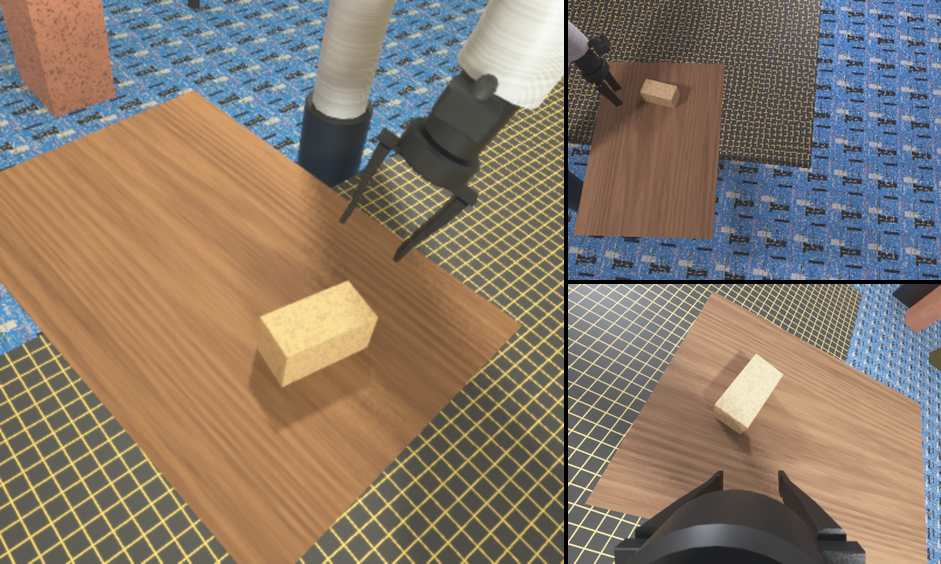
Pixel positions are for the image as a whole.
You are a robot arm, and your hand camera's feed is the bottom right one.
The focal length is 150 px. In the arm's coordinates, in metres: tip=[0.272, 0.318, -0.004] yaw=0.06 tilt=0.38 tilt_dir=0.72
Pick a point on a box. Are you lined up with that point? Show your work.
Box: at (747, 394)
Going straight down, the gripper lands at: (741, 475)
Offset right in the picture ≈ -0.003 m
Offset up in the picture ≈ 0.097 m
Picture right, in the arm's axes = (cos(yaw), sin(yaw)) = (cos(0.06), sin(0.06)) = (0.998, 0.060)
Picture up, in the arm's axes = (-sin(yaw), cos(yaw)) = (-0.060, 0.998)
Move = offset right × picture right + offset up × picture up = -0.003 × (0.998, 0.060) + 0.097 × (-0.060, 0.998) = (-0.009, 0.097) m
New position = tip + move = (0.272, 0.318) + (-0.009, 0.097) = (0.263, 0.415) m
Length of the move = √((-0.009)² + 0.097²) = 0.097 m
Lined up (within 0.02 m)? 0.097 ≥ 0.02, so no
